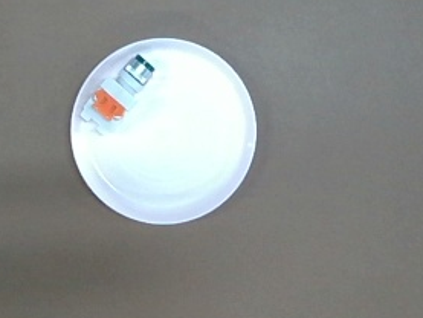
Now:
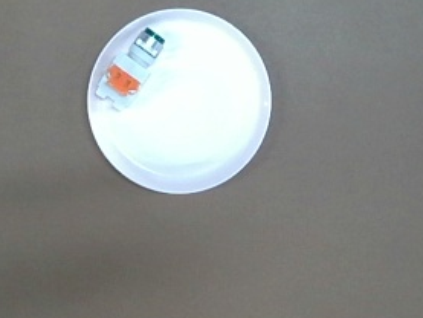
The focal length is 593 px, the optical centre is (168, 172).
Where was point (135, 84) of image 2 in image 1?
[120, 110]
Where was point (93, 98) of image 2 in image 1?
[78, 120]
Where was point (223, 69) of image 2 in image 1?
[211, 102]
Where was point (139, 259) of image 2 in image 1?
[110, 285]
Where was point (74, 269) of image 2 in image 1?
[42, 290]
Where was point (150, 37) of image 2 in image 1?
[140, 64]
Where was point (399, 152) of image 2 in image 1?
[379, 200]
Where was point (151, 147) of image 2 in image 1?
[132, 173]
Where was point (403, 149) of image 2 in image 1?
[383, 197]
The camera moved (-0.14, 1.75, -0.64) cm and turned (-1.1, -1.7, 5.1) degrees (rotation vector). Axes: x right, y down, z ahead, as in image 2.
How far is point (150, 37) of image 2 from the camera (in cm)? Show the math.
Match in image 1: (140, 64)
Lens distortion: small
Without the rotation = (140, 64) rotated by (1.1, 1.7, -5.1) degrees = (148, 54)
Shift in y = 54 - 37 = 17 px
Pixels from centre = 54 - 172 = -118 px
Depth = (focal length * move down - pixels from centre * move ahead) / shift = (593 * 1.75 - (-118) * (-0.64)) / 17 = (1037.75 - 75.52) / 17 = 962.23 / 17 = 56.6 cm
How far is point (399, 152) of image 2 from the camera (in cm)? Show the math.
Match in image 1: (379, 200)
Lens distortion: small
Without the rotation = (379, 200) rotated by (1.1, 1.7, -5.1) degrees = (400, 169)
Shift in y = 169 - 152 = 17 px
Pixels from centre = 169 - 172 = -3 px
Depth = (focal length * move down - pixels from centre * move ahead) / shift = (593 * 1.75 - (-3) * (-0.64)) / 17 = (1037.75 - 1.92) / 17 = 1035.83 / 17 = 60.9 cm
